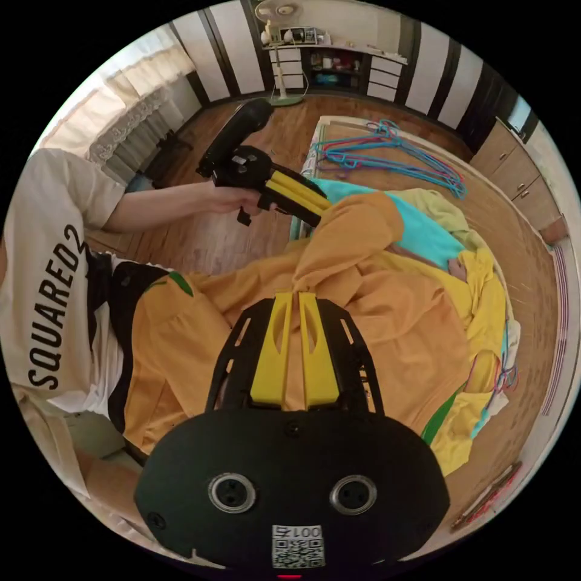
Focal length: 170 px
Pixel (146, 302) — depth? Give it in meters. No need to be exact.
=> 0.23 m.
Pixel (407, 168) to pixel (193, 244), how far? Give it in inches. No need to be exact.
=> 51 in.
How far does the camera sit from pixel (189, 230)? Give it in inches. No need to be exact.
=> 43 in.
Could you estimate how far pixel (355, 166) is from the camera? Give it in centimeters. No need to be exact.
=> 36 cm.
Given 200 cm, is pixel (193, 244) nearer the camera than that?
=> Yes.
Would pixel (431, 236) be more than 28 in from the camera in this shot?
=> No.
